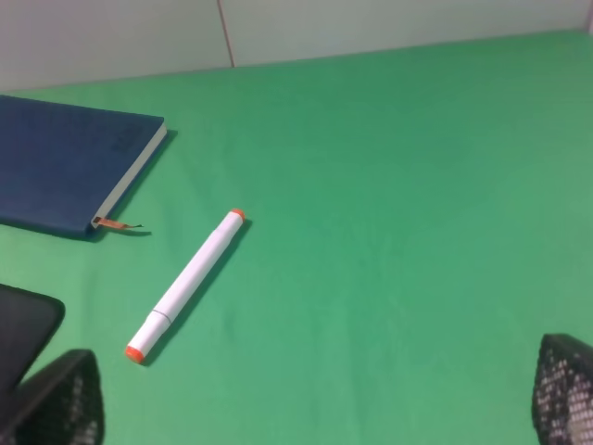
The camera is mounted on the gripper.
Q1. Say the depth of the spot at (x=415, y=161). Measure in cm.
A1. 52.6 centimetres

Q2. Depth reading at the spot at (x=271, y=284), in cm?
A2. 44.4 centimetres

Q3. quick check: the spot at (x=273, y=210) or the spot at (x=299, y=301) closer to cam?
A3. the spot at (x=299, y=301)

